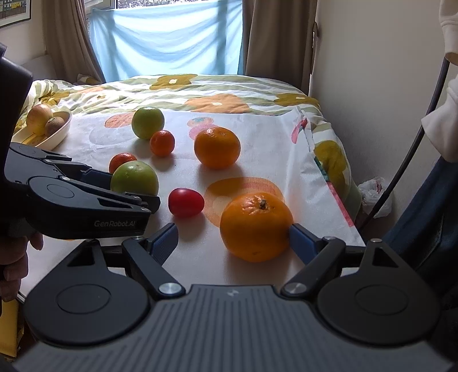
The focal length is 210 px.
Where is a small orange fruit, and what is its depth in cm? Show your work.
Position in the image: (161, 142)
Endpoints: (154, 154), (170, 132)
Apparent size = √((170 − 154)² + (154 − 132)²) = 27 px
Physical size ≈ 3.7 cm
Distance from the camera = focal length × physical size ÷ apparent size = 210 × 3.7 ÷ 27 = 28.8 cm
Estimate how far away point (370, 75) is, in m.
0.677
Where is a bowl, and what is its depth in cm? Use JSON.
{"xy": [61, 133], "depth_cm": 29.7}
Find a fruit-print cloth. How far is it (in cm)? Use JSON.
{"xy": [280, 167], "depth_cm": 27.5}
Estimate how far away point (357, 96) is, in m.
0.803
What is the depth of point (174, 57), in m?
1.445
